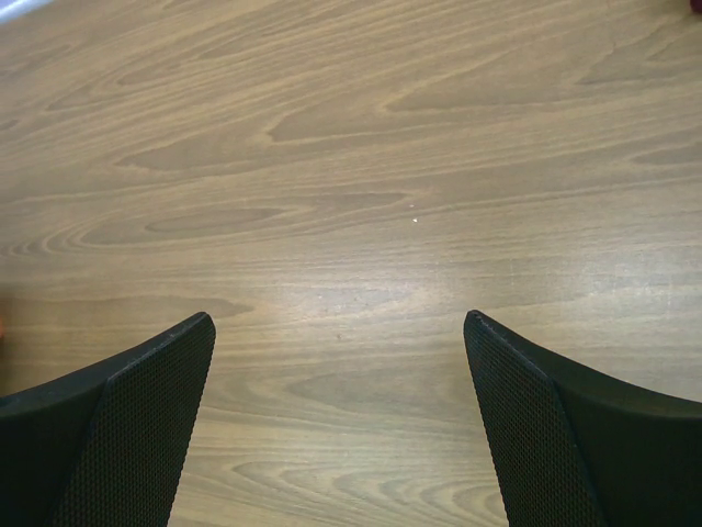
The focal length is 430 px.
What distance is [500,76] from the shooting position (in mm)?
302

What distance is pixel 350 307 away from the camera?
0.33 metres

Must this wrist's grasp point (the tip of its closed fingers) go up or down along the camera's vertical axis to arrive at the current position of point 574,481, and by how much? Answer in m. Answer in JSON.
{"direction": "down", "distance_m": 0.020}

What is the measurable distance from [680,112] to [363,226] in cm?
21.2

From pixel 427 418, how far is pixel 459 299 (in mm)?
84

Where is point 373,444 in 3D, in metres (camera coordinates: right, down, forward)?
(0.014, 0.127, 0.305)

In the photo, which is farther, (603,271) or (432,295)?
(432,295)

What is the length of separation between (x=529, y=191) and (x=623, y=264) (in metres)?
0.07

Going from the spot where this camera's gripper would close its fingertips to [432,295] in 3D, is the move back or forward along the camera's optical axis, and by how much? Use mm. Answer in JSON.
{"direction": "forward", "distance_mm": 153}

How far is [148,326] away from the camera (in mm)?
402

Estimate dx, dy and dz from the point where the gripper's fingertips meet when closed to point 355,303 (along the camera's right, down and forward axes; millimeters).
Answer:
(7, 9, 174)

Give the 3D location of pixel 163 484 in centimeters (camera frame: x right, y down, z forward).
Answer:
(-5.0, 5.8, 11.2)

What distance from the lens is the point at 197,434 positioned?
0.36 metres

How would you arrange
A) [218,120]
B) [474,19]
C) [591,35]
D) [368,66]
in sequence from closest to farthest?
1. [591,35]
2. [474,19]
3. [368,66]
4. [218,120]

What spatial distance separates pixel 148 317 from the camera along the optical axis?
40.3cm

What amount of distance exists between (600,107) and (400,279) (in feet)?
0.56

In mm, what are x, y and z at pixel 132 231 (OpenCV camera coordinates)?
(-221, -34, 426)

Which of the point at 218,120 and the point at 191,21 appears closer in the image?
the point at 218,120

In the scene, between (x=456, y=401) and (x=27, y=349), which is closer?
(x=456, y=401)

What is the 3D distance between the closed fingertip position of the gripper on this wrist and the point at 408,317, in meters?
0.17

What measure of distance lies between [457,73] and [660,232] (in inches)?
6.79

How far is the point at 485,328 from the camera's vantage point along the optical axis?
5.17 inches

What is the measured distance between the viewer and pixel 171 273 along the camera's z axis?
39.9 centimetres

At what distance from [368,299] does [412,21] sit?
0.718 ft

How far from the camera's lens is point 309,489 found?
32.0cm

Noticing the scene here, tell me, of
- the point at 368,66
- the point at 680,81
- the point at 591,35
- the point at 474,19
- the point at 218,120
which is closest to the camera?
the point at 680,81

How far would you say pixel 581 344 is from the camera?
26.2cm
